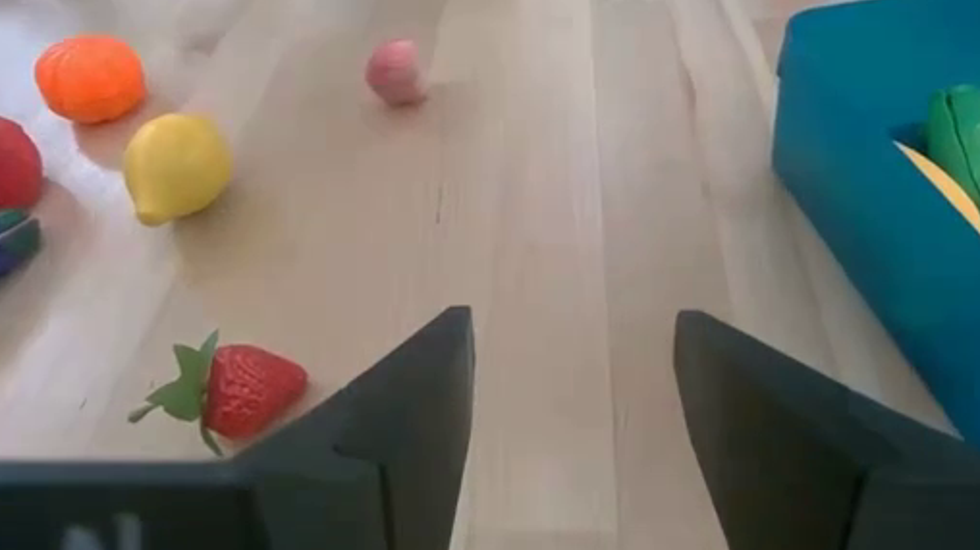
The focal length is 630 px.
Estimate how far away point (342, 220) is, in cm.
29.1
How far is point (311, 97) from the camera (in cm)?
35.7
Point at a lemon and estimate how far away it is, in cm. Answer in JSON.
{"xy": [178, 161], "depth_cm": 27.5}
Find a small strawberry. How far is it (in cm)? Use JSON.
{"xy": [238, 386], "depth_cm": 21.1}
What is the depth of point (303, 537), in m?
0.039
